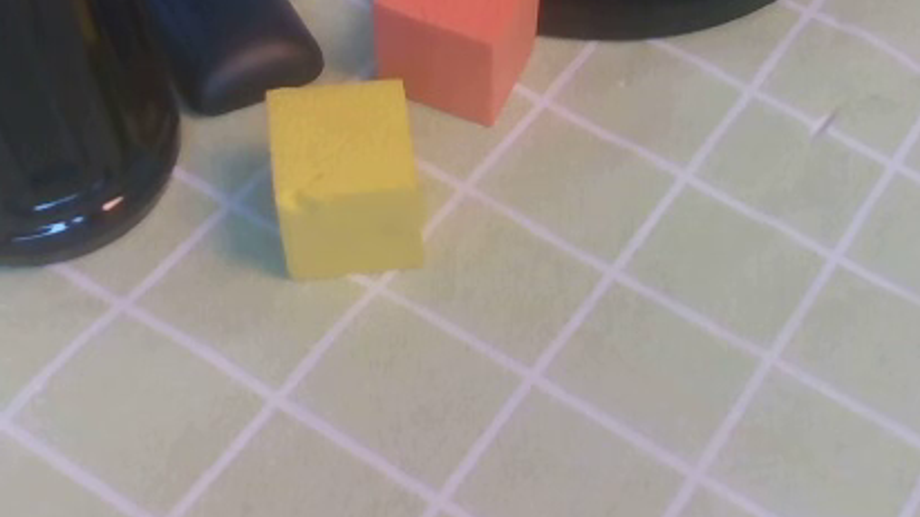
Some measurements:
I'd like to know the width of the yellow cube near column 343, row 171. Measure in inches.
1.4 in

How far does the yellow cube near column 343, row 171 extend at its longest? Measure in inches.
2.0 in

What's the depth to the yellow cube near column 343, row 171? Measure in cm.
33.8 cm

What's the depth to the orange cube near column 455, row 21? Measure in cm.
37.3 cm

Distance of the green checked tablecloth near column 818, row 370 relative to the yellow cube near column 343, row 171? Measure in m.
0.133 m

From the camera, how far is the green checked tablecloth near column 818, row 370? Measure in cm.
36.0 cm

